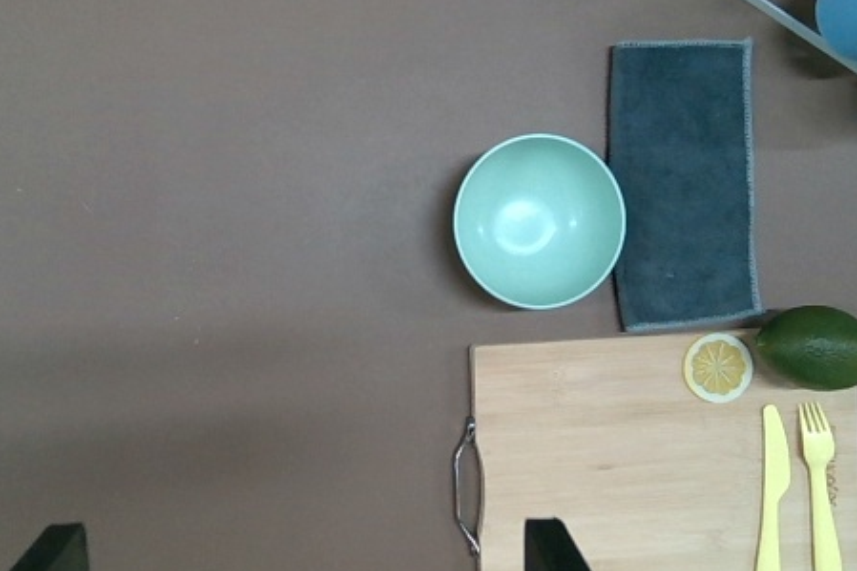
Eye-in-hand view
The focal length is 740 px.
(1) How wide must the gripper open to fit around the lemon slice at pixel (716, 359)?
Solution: Just about 5.8 centimetres.
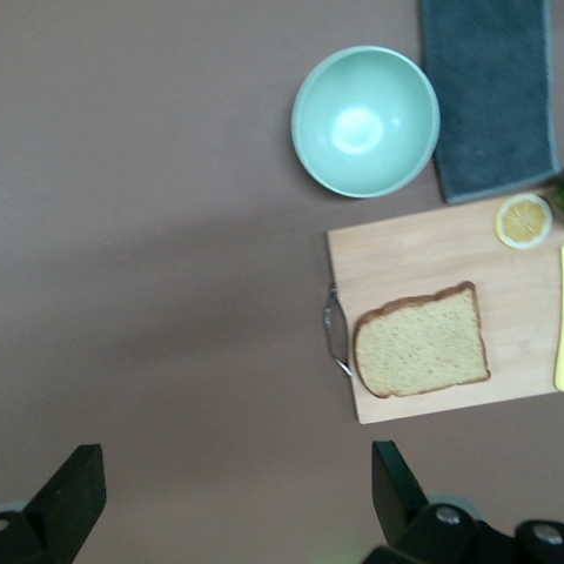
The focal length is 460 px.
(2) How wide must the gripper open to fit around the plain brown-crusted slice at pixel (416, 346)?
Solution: Just about 14.1 centimetres.
